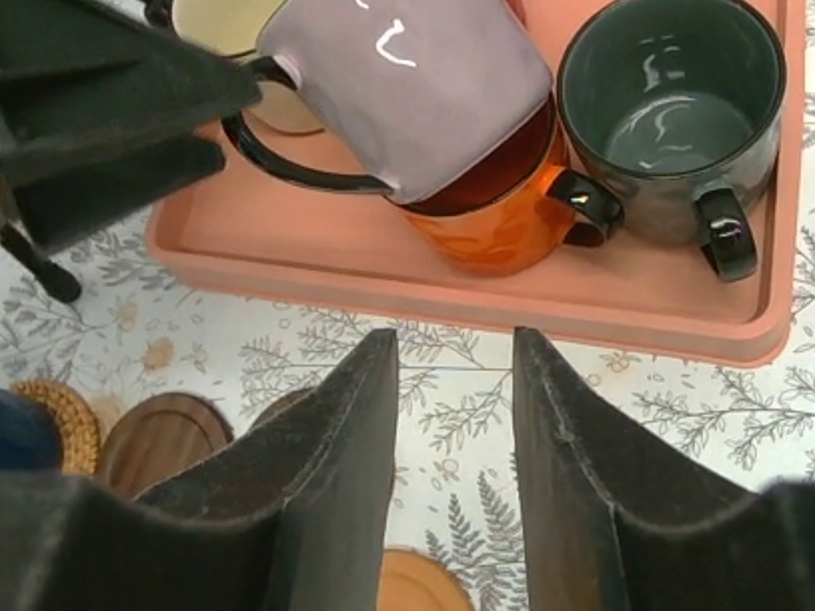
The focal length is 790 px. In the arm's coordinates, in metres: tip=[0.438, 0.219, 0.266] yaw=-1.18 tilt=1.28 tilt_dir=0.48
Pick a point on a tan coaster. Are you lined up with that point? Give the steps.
Tan coaster: pixel (71, 411)
Where the gripper would land if it went straight down: (617, 481)
Error right in the image: about -0.317 m
Error up in the image: about 0.048 m
Image right, in the arm's axes = (cos(yaw), sin(yaw)) = (cos(-1.18), sin(-1.18)) = (0.381, -0.925)
Image up, in the arm's axes = (-sin(yaw), cos(yaw)) = (0.925, 0.381)
Move = error right * image right + error up * image up = -0.317 * (0.381, -0.925) + 0.048 * (0.925, 0.381) = (-0.076, 0.312) m
New position = tip + move = (0.438, 0.219) + (-0.076, 0.312) = (0.362, 0.531) m
Distance to move = sqrt((-0.076)^2 + 0.312^2) = 0.321 m
Lined up (within 0.02 m)? 0.321 >= 0.02, so no
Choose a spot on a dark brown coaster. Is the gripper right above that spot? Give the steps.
Dark brown coaster: pixel (173, 431)
Where the gripper would land if it went straight down: (617, 481)
Error right in the image: about -0.242 m
Error up in the image: about 0.034 m
Image right, in the arm's axes = (cos(yaw), sin(yaw)) = (cos(-1.18), sin(-1.18)) = (0.381, -0.925)
Image up, in the arm's axes = (-sin(yaw), cos(yaw)) = (0.925, 0.381)
Move = error right * image right + error up * image up = -0.242 * (0.381, -0.925) + 0.034 * (0.925, 0.381) = (-0.061, 0.237) m
New position = tip + move = (0.438, 0.219) + (-0.061, 0.237) = (0.377, 0.456) m
Distance to move = sqrt((-0.061)^2 + 0.237^2) = 0.245 m
Lined up (within 0.02 m)? 0.245 >= 0.02, so no
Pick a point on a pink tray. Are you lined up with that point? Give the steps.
Pink tray: pixel (253, 235)
Where the gripper would land if it went straight down: (617, 481)
Error right in the image: about -0.196 m
Error up in the image: about 0.141 m
Image right, in the arm's axes = (cos(yaw), sin(yaw)) = (cos(-1.18), sin(-1.18)) = (0.381, -0.925)
Image up, in the arm's axes = (-sin(yaw), cos(yaw)) = (0.925, 0.381)
Move = error right * image right + error up * image up = -0.196 * (0.381, -0.925) + 0.141 * (0.925, 0.381) = (0.056, 0.235) m
New position = tip + move = (0.438, 0.219) + (0.056, 0.235) = (0.494, 0.454) m
Distance to move = sqrt(0.056^2 + 0.235^2) = 0.242 m
Lined up (within 0.02 m)? 0.242 >= 0.02, so no
